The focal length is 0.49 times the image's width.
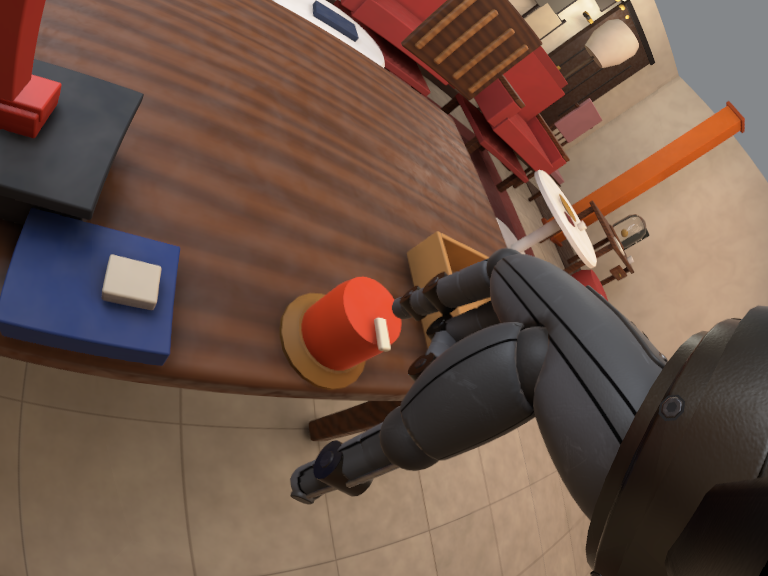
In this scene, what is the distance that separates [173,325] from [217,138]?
23.5 centimetres

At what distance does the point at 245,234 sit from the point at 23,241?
0.21 m

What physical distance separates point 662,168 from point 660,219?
1.24 m

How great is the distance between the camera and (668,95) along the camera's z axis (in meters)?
4.38

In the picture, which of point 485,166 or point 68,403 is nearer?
point 68,403

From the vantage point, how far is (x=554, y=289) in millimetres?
85

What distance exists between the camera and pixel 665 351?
407.3cm

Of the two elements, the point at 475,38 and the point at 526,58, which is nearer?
the point at 475,38

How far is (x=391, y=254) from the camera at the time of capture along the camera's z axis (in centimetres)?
50.7

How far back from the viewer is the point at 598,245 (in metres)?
4.35

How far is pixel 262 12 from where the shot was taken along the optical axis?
0.60 m

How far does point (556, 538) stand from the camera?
69.94 inches

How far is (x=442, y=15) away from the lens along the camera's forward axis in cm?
132.8

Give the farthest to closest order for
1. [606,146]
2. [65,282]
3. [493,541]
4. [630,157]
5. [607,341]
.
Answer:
[606,146]
[630,157]
[493,541]
[65,282]
[607,341]

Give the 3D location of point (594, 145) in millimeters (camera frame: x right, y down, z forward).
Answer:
(3635, -2460, 5415)

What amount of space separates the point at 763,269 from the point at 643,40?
3569mm

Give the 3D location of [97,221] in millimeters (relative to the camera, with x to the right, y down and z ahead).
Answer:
(-238, -55, 244)

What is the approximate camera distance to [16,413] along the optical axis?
0.55 metres

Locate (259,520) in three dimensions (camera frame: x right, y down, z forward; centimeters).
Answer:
(-35.2, 65.7, 87.3)

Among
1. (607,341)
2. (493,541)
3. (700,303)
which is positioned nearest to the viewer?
(607,341)

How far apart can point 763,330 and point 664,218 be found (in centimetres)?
605.9

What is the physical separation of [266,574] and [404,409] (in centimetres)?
109.7

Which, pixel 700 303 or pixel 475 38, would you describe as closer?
pixel 475 38
